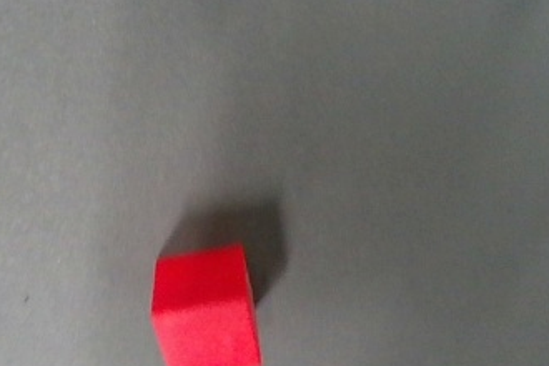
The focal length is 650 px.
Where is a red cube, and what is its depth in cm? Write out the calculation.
Location: (203, 318)
Endpoints: (154, 323), (254, 306)
Size in the image = √((254 − 154)² + (323 − 306)²) = 101 px
Actual size ≈ 3.6 cm
Depth = focal length × actual size / size in the image = 650 × 3.6 / 101 = 23.2 cm
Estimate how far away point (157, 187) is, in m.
0.241
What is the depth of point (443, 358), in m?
0.300
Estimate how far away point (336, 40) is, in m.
0.213
